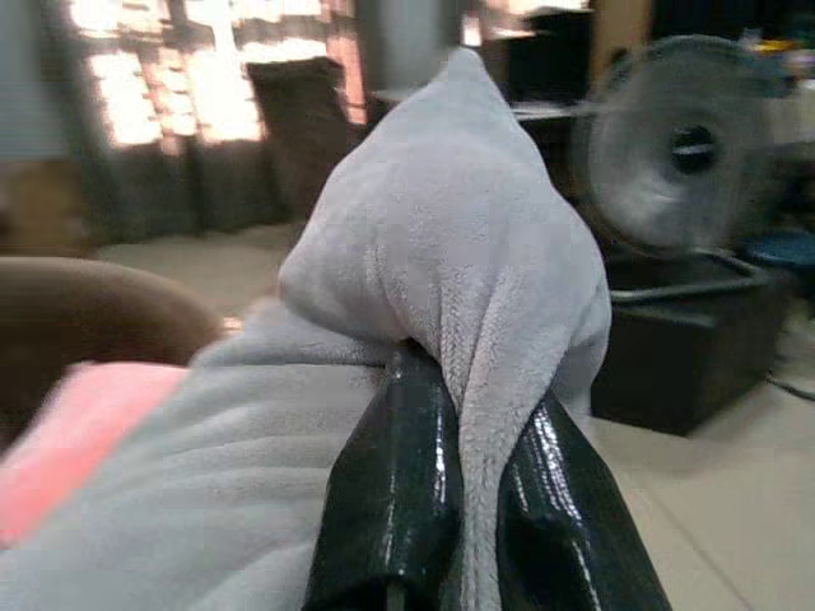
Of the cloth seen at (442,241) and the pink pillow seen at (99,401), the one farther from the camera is the pink pillow.
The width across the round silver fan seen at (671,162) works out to 367 millimetres.
